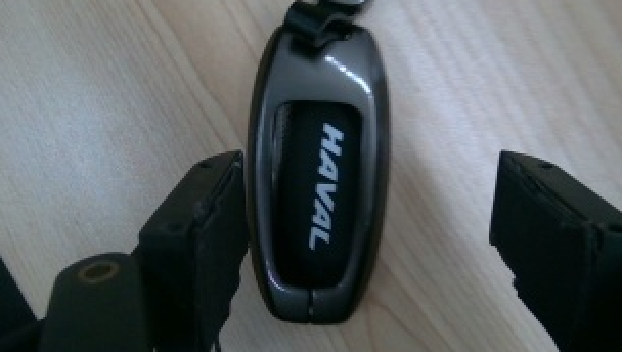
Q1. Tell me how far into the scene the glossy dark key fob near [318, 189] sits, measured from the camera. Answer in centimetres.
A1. The depth is 12.8 cm.

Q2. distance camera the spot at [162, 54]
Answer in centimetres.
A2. It's 14.6 cm away.

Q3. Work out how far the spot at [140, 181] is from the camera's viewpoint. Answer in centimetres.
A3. Around 15.0 cm.

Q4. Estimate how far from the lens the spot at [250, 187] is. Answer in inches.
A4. The spot at [250, 187] sits about 5.1 in away.

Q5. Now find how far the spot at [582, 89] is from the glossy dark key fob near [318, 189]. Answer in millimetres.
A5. Best guess: 90 mm.

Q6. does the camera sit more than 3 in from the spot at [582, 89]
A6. Yes.

